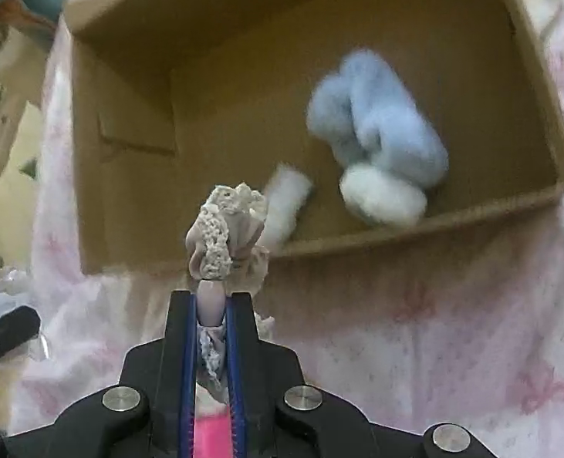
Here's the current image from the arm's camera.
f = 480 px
[request] How far does the camera sit from the spot at pixel 171,142 (m)? Just the number.
[reply] 0.382
[request] Distance to the spot at pixel 5,242 exceeds distance to the spot at pixel 364,203 by how much (m)? Just the number.
[reply] 1.443
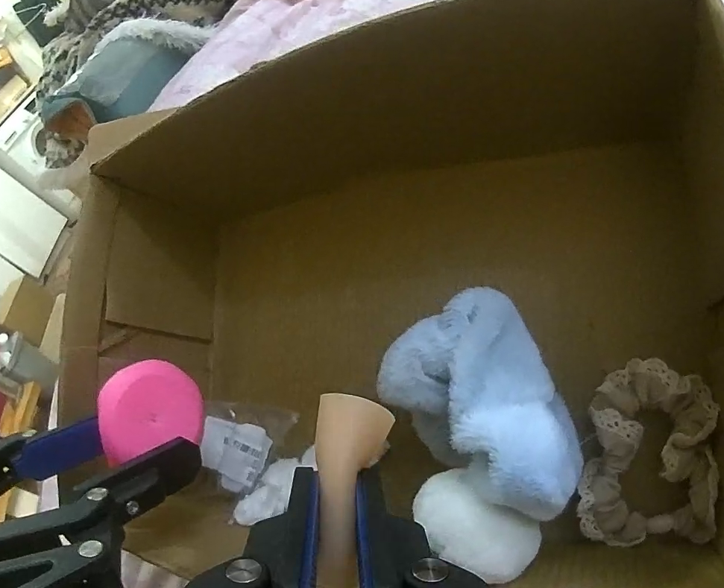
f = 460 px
[request] How far does the camera sit from the spot at pixel 257,17 (m)? Just the number.
[reply] 0.650
[request] Distance to the spot at pixel 344,367 exceeds distance to the spot at pixel 57,544 by how much (m)? Just the number.
[reply] 0.131
